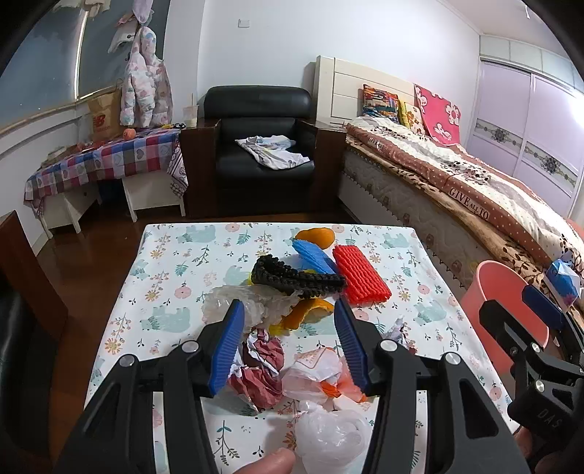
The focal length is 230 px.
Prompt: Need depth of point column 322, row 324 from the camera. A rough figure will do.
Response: About 25 cm.

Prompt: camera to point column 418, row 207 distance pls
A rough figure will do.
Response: About 77 cm.

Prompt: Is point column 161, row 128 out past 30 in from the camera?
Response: Yes.

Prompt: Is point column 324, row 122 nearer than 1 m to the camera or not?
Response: No.

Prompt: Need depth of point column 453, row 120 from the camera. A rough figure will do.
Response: About 173 cm.

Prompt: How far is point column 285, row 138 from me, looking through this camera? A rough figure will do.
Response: About 141 cm.

